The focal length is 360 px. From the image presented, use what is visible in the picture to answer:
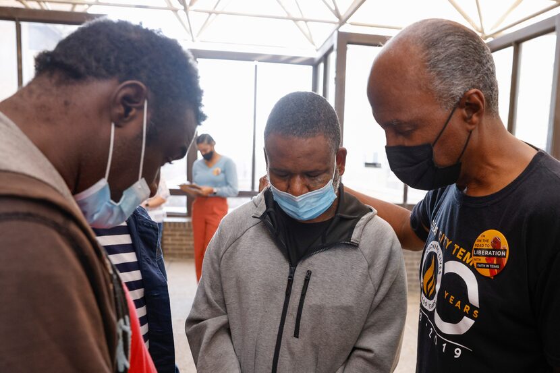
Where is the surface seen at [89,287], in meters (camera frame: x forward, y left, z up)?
(0.48, 0.25, -0.13)

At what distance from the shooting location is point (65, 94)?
23.2 inches

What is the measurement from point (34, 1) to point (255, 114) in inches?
136

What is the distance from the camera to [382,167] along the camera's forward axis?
479 centimetres

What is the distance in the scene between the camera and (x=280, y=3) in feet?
16.5

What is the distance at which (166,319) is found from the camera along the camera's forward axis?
1393 mm

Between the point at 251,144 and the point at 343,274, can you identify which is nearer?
the point at 343,274

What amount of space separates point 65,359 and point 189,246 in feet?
17.8

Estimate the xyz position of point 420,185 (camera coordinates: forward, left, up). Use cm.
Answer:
(115, -45, 0)

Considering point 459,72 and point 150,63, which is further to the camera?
point 459,72

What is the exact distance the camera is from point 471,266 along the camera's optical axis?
1.01 m

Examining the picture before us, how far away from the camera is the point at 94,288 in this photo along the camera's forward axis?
497 mm

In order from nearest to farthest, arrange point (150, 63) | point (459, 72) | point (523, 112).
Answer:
point (150, 63) → point (459, 72) → point (523, 112)

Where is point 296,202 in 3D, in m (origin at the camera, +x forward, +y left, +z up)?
(1.24, -0.06, -0.05)

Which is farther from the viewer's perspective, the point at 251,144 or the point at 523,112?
the point at 251,144

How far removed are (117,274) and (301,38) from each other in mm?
5574

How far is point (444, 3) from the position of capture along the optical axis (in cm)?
463

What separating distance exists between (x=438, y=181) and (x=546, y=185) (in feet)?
0.88

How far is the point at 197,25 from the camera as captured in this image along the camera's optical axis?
5484mm

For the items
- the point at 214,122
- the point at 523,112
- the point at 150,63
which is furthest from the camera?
the point at 214,122

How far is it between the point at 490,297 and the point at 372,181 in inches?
156

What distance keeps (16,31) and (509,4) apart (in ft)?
18.6

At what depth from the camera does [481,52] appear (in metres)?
1.01
